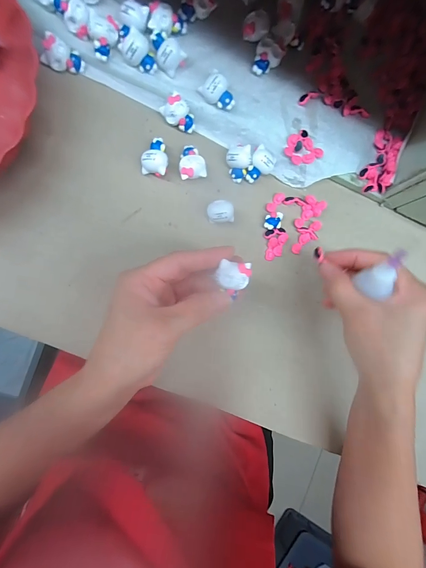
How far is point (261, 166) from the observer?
0.303 metres

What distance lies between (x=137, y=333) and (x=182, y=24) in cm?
29.2

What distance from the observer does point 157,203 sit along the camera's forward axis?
302mm

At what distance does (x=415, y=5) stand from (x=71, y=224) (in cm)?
43.5

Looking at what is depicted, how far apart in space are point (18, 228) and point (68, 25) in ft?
0.616

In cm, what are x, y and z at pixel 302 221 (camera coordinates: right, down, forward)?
(9.6, -6.7, 32.4)

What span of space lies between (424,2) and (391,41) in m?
0.064

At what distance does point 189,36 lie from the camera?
0.971 ft

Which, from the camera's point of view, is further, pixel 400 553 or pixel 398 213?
pixel 398 213

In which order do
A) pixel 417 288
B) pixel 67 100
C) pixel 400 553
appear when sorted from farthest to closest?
1. pixel 67 100
2. pixel 400 553
3. pixel 417 288

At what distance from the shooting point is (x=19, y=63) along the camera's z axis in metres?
0.284

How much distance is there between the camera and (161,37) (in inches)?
10.94

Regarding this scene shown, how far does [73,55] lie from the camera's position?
0.281 meters

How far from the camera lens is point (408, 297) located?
218 millimetres

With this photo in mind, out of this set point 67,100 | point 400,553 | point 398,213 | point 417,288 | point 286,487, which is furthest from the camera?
point 286,487

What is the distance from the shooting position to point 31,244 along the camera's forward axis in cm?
28.3

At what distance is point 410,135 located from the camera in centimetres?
31.7

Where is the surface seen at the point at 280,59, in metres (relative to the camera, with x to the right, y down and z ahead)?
(0.067, -0.221, 0.296)

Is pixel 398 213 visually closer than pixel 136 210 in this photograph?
No

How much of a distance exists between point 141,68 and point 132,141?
6.5 cm

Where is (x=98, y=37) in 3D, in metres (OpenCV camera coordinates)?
(-0.102, -0.220, 0.269)

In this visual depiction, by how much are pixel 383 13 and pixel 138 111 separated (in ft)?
0.925

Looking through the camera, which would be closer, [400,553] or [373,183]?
[400,553]
